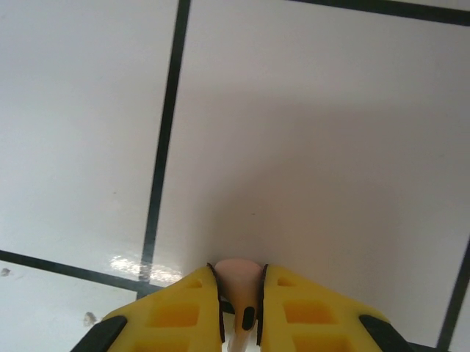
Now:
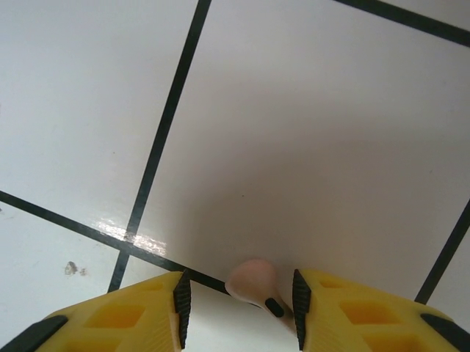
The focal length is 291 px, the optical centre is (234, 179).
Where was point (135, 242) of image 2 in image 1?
[151, 280]
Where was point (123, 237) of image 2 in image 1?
[137, 278]
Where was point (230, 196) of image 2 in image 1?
[241, 216]
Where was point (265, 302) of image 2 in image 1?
moved
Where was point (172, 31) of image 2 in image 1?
[153, 59]
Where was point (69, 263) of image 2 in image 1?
[87, 314]
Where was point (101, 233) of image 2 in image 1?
[115, 277]
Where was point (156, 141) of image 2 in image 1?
[156, 173]
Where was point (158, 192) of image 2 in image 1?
[166, 225]
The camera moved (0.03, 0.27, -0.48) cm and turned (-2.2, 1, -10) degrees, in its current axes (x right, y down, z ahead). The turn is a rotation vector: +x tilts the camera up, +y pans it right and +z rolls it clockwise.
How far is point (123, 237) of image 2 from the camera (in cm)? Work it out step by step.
In image 1: (137, 278)
Lens distortion: small
Corrected for the turn = (137, 278) rotated by (2.2, -1, 10) degrees = (118, 248)
Disparity in y = 248 − 237 = 11 px
Pixels from centre = 248 − 179 = 69 px
Depth = (focal length × move down − pixels from centre × move ahead) ÷ disparity = (291 × 0.27 − 69 × (-0.48)) ÷ 11 = (78.57 − (-33.12)) ÷ 11 = 111.69 ÷ 11 = 10.2 cm
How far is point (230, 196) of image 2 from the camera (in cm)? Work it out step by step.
In image 1: (241, 216)
Lens distortion: small
Corrected for the turn = (241, 216) rotated by (2.2, -1, 10) degrees = (230, 205)
Disparity in y = 205 − 196 = 9 px, too small to triangulate
Estimated depth ≈ 9.7 cm
